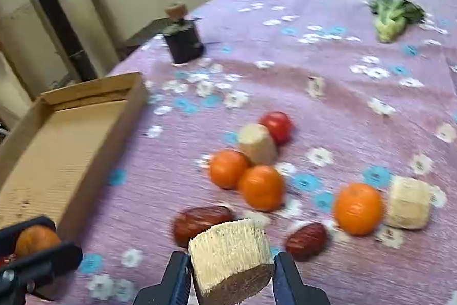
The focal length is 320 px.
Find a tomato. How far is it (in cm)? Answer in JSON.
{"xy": [277, 126], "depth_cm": 27.4}
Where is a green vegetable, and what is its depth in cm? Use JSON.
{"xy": [392, 14], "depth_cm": 37.6}
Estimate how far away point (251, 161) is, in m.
0.266
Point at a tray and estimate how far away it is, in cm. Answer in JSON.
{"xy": [56, 160], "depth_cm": 36.7}
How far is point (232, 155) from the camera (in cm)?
25.8
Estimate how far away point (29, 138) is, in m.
0.418
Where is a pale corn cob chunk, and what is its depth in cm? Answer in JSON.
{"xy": [229, 262], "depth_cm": 10.7}
